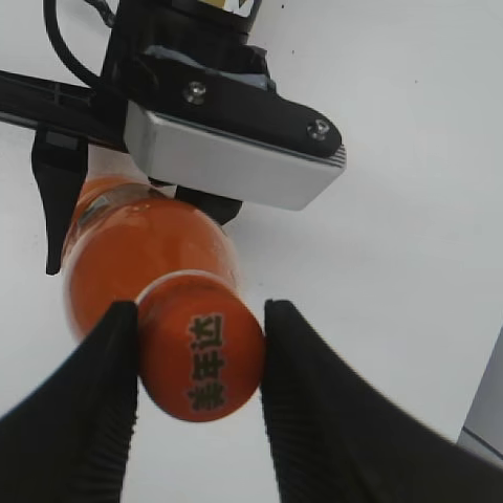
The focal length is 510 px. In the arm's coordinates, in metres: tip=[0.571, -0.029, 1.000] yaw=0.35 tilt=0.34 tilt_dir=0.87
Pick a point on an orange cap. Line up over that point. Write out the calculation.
Orange cap: pixel (200, 358)
Spot straight below the gripper: (202, 341)
Error right in the image ≈ -0.005 m
Error up in the image ≈ 0.002 m
Image right, in the arm's axes = (cos(yaw), sin(yaw)) = (cos(0.35), sin(0.35)) = (0.939, 0.343)
Image up, in the arm's axes = (-sin(yaw), cos(yaw)) = (-0.343, 0.939)
Move = error right × image right + error up × image up = -0.005 × (0.939, 0.343) + 0.002 × (-0.343, 0.939) = (-0.005, 0.000) m
Target = tip + move = (0.571, -0.029) + (-0.005, 0.000) = (0.566, -0.029) m
Distance to move = √((-0.005)² + 0.000²) = 0.005 m
Already lined up (within 0.02 m)? 0.005 < 0.02, so yes
